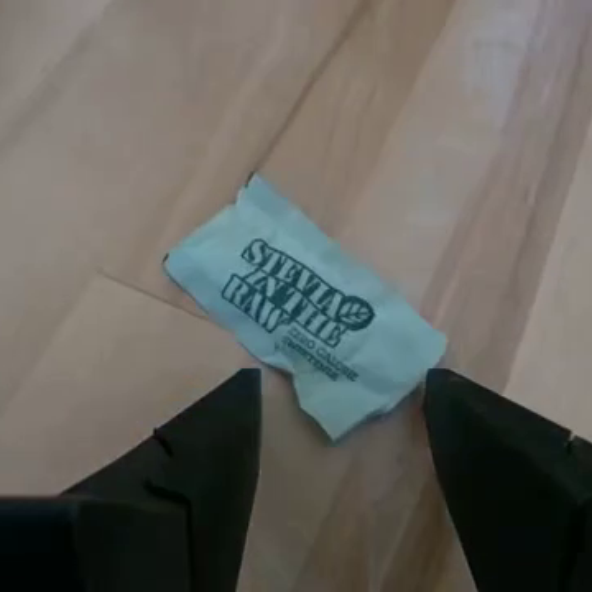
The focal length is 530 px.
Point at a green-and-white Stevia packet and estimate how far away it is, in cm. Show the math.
Location: (305, 329)
Endpoints: (216, 216), (401, 401)
Span in the image = √((401 - 216)² + (401 - 216)²) = 262 px
True span ≈ 5.9 cm
Depth = focal length · true span / span in the image = 530 · 5.9 / 262 = 11.9 cm
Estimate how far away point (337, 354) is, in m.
0.11
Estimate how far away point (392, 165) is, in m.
0.13
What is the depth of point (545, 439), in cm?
7.3
